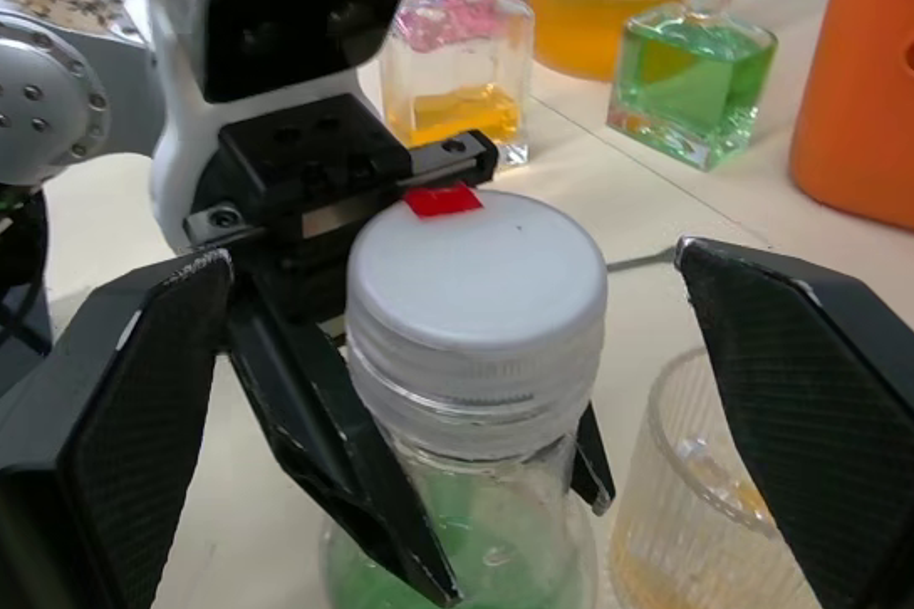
Input: The green square bottle at column 691, row 69 gets reached by a sideways scan starting at the image centre if the scan goes which way, left or right?
Output: right
Input: If the camera photo were rotated 180 degrees, which side of the white cap at column 477, row 306 would the green square bottle at column 691, row 69 appear on: left or right?
Output: left
Input: Would the white cap at column 477, row 306 need a longer hook than the green square bottle at column 691, row 69 to pull it in to the camera?
Output: no
Input: Which would be less likely to stick out past the edges of a small coaster if placed on it, the white cap at column 477, row 306 or the green square bottle at column 691, row 69?
Output: the white cap
Input: If a sorter got both items wrong, which would it have put in the 'large' bin: the white cap at column 477, row 306 or the green square bottle at column 691, row 69?
Output: the white cap
